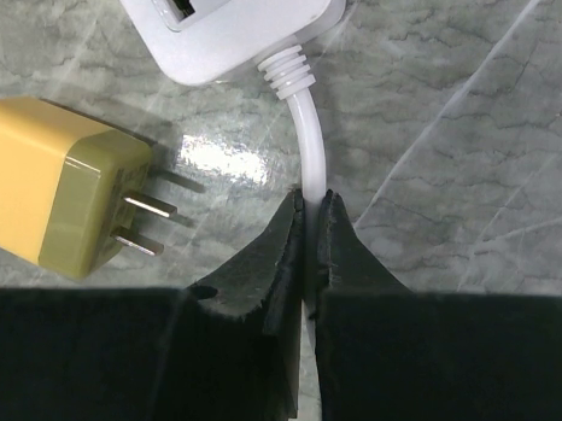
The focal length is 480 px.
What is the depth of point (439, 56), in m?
0.140
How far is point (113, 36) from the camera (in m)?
0.147
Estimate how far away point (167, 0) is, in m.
0.113
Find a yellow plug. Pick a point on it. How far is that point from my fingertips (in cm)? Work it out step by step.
Where the fingertips would meet: at (313, 206), depth ~ 14.9 cm
Yellow plug: at (47, 185), depth ~ 12.9 cm
Ahead = object depth - fingertip depth = 12.9 - 14.9 = -2.0 cm
Right of the fingertips ~ -7.2 cm
Down from the fingertips ~ -0.8 cm
Straight-line distance = sqrt(ahead**2 + right**2 + down**2) = sqrt((-2.0)**2 + (-7.2)**2 + (-0.8)**2) = 7.5 cm
